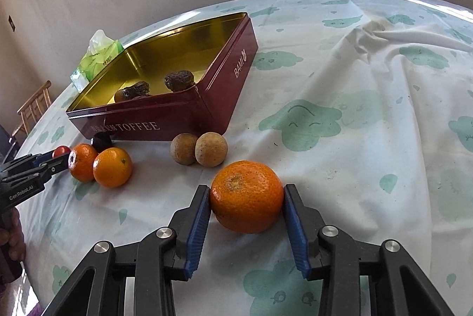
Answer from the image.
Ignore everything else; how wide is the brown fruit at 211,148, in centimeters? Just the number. 2.3
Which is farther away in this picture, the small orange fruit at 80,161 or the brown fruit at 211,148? small orange fruit
